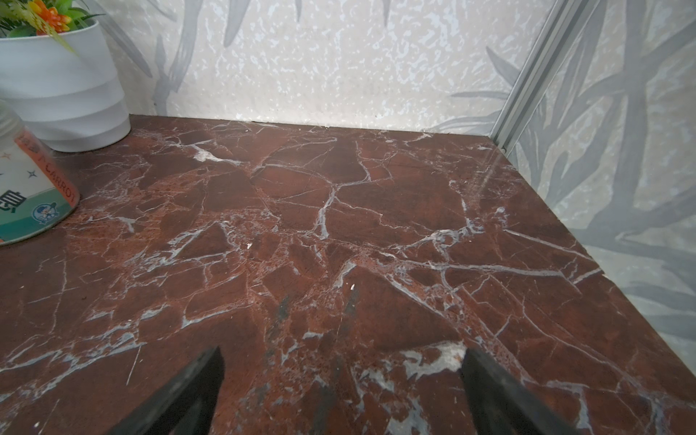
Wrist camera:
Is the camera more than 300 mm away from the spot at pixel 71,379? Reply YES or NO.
NO
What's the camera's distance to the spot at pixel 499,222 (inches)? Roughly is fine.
11 in
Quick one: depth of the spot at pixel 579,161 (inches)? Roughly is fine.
13 in
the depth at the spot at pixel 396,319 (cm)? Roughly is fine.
19 cm
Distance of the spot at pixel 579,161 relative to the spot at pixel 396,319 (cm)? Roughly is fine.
35 cm
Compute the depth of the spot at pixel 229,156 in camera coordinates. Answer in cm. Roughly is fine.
33 cm
